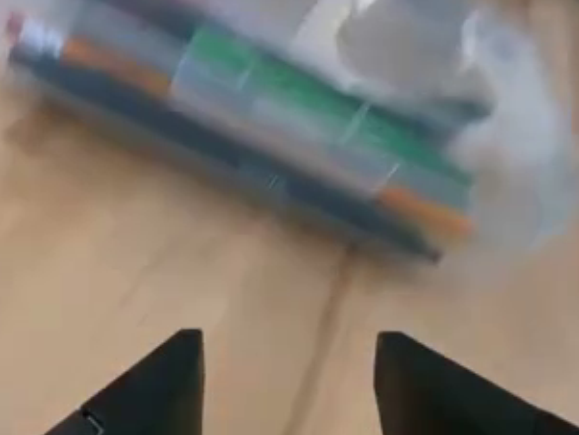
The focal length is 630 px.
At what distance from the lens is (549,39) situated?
49.5 cm

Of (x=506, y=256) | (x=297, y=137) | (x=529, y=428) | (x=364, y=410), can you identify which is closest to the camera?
(x=529, y=428)

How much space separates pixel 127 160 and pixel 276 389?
9.3 cm

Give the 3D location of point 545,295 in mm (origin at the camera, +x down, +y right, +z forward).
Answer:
(34, 111, 280)

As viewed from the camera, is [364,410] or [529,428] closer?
[529,428]

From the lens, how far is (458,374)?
88 millimetres

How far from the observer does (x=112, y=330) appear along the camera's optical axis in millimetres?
169

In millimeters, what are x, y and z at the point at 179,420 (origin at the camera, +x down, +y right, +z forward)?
(26, -14, 78)

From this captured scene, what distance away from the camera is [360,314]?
0.220 m

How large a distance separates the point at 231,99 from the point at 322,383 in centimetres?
9.7

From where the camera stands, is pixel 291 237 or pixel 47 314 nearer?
pixel 47 314

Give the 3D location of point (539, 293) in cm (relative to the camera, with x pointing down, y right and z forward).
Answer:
(3.3, 10.8, 28.0)

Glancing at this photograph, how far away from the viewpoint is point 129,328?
0.173 meters

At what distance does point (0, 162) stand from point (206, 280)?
74 millimetres

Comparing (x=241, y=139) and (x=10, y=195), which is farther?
(x=241, y=139)

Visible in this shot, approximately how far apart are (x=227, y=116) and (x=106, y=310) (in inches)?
3.11

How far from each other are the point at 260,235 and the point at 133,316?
6.1cm

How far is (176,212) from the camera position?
20.9cm

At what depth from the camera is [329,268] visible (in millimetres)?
227

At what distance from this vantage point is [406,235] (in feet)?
0.788

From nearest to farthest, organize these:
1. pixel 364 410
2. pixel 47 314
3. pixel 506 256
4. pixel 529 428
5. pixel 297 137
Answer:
pixel 529 428
pixel 47 314
pixel 364 410
pixel 297 137
pixel 506 256

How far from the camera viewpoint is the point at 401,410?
0.304 feet
